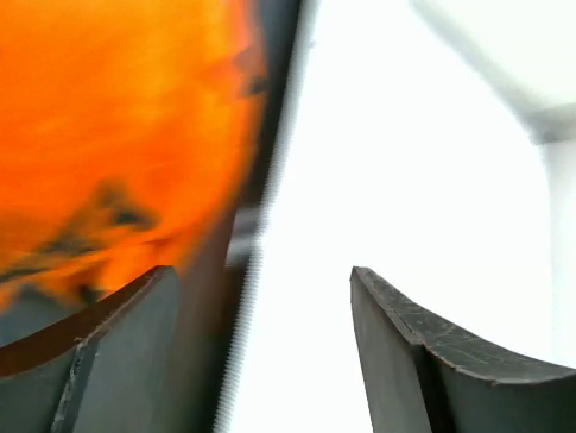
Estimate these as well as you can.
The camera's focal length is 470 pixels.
Distance, the surface at (481,182) to the orange cloth at pixel (52,111)?
Options: 634 millimetres | 361 millimetres
634 millimetres
Can you tell how far the orange cloth at pixel (52,111) is from the camera?
Options: 251 millimetres | 118 millimetres | 1125 millimetres | 531 millimetres
118 millimetres
Is the camera more than 400 millimetres away from the surface at (533,219)?
Options: No | Yes
Yes
Please estimate how far the surface at (472,111) lies from the surface at (263,414).
Options: 731 millimetres | 522 millimetres
522 millimetres
Find the distance between the surface at (263,414) and the camera.
Options: 2432 millimetres | 1266 millimetres | 659 millimetres | 343 millimetres
343 millimetres
